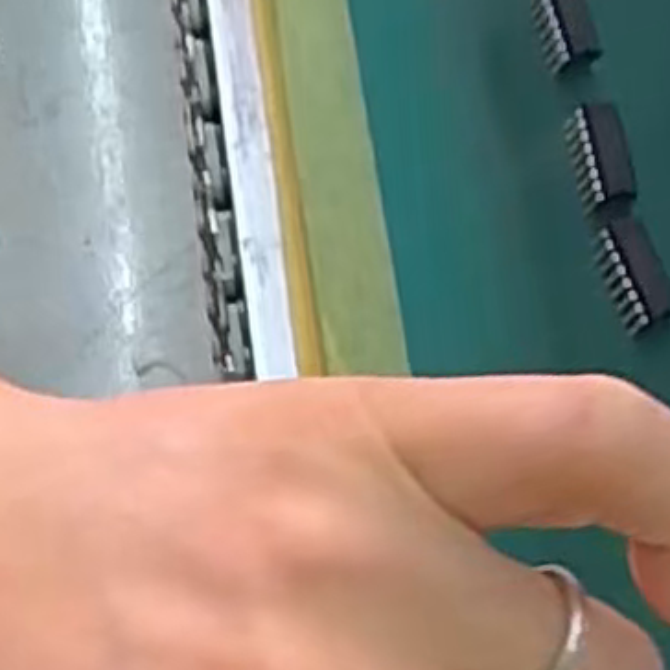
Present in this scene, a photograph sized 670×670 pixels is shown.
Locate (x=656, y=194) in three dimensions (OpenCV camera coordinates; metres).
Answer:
(0.057, -0.024, 0.235)

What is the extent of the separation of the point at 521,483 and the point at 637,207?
0.106 m

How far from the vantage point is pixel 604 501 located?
0.454ft

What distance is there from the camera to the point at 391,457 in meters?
0.141

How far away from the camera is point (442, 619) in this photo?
136 mm

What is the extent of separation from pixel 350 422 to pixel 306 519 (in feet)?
0.047

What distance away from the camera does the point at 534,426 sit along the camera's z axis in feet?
0.449

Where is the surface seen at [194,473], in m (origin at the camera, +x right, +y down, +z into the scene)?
(-0.016, 0.016, 0.144)

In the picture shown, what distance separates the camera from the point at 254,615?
129 mm

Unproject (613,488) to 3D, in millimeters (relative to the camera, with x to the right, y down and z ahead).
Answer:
(30, 17, 137)

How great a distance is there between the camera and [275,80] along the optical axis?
24.0cm

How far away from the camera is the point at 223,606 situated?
0.429 feet

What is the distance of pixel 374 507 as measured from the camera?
5.41 inches

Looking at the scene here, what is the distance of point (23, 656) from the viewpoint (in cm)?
13.8
